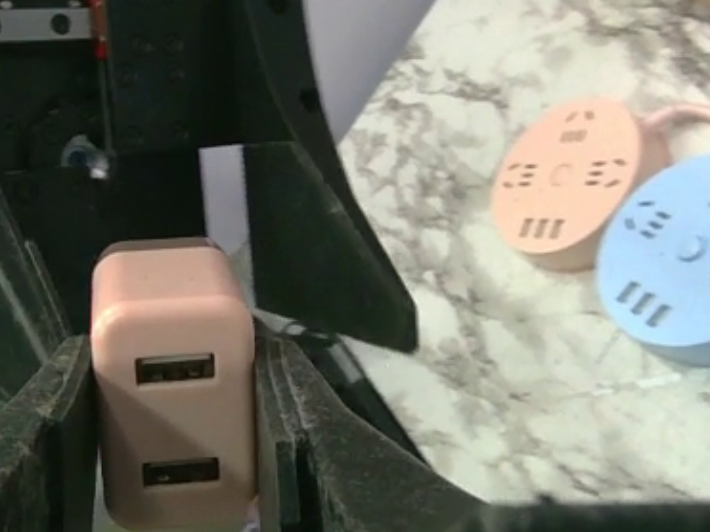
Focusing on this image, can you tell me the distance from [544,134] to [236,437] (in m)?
0.471

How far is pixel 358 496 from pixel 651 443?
1.367 feet

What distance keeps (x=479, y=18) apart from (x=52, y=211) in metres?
0.575

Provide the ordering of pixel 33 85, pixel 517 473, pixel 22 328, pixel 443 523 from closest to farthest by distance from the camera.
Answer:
pixel 443 523 → pixel 22 328 → pixel 33 85 → pixel 517 473

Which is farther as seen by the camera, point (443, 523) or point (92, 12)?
point (92, 12)

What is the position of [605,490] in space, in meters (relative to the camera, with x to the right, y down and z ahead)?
(0.131, 0.120, 0.470)

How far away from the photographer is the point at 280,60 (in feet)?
0.769

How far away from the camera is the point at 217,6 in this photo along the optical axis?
0.242 m

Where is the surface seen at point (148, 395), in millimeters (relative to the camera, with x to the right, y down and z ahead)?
(-33, 20, 127)

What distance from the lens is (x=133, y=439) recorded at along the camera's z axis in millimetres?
129

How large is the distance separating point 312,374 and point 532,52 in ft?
1.908

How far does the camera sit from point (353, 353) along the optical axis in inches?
26.71

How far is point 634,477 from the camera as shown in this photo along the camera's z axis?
18.13 inches

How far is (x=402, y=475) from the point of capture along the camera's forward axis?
8.6cm

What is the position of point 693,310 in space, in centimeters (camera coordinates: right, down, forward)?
(16.4, 2.2, 44.0)

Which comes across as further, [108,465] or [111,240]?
[111,240]

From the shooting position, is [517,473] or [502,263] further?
[502,263]

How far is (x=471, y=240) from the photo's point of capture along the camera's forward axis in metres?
0.626

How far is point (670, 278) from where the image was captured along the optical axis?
1.500 ft

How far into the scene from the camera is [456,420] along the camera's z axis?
0.568 m

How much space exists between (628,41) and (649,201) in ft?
0.512

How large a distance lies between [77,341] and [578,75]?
0.537m

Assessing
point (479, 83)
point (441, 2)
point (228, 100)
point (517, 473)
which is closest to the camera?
point (228, 100)
